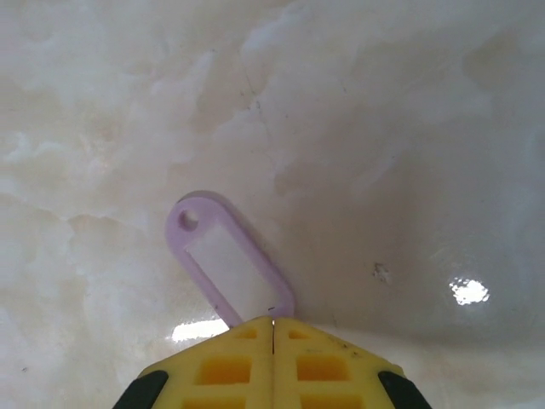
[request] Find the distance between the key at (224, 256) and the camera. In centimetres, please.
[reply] Approximately 10.2 cm.
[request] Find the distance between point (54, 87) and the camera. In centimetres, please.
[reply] Approximately 10.2 cm.
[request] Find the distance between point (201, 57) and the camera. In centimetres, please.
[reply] Approximately 9.1 cm.
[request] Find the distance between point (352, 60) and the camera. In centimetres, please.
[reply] Approximately 8.3 cm.
